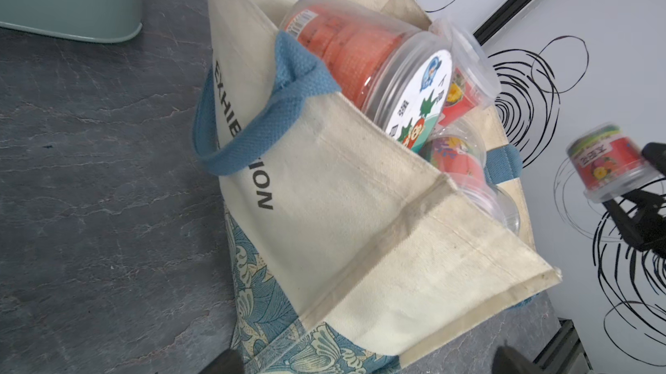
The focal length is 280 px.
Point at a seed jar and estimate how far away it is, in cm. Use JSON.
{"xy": [605, 162], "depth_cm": 30.5}
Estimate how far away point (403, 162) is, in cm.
13.2
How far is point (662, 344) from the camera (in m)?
0.545
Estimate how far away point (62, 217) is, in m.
0.212
